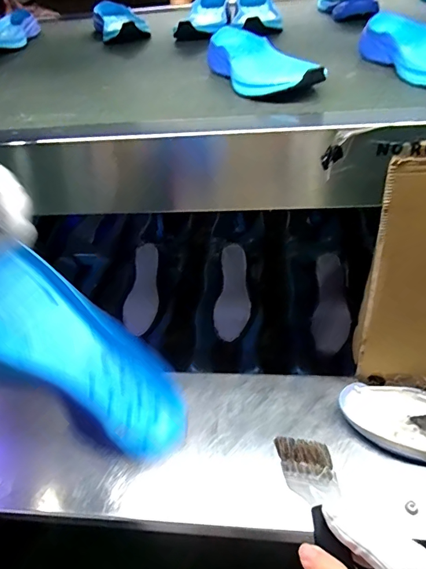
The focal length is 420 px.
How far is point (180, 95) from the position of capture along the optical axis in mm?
582

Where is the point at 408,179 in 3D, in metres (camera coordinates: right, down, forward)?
(0.210, -0.112, 0.448)

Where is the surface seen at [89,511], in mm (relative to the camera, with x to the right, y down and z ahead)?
(-173, 317, 585)

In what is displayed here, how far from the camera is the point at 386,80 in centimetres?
53.3

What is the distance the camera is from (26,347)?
0.919 feet

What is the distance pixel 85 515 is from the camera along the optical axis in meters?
0.583

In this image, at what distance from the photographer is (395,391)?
0.652 metres

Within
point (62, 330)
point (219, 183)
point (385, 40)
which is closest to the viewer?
point (62, 330)

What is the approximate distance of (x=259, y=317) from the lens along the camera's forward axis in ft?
2.827

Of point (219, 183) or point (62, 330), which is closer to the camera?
point (62, 330)

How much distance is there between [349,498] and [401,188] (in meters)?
0.412

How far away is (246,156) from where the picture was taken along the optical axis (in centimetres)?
85.6

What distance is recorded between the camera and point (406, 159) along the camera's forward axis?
43.5cm

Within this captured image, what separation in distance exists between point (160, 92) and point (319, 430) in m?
0.553

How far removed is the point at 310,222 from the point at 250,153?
31.5cm

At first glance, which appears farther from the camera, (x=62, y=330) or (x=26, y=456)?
(x=26, y=456)

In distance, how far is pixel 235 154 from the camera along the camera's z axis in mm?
851

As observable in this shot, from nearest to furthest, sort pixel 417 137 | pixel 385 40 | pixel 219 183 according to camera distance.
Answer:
pixel 417 137, pixel 385 40, pixel 219 183

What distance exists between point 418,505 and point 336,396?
0.177 m

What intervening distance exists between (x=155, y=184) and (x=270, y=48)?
35.7 centimetres

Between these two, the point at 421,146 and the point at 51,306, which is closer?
the point at 51,306

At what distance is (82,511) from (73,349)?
0.403 meters

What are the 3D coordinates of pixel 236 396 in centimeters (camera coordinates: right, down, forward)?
(3.9, 18.5, 69.3)
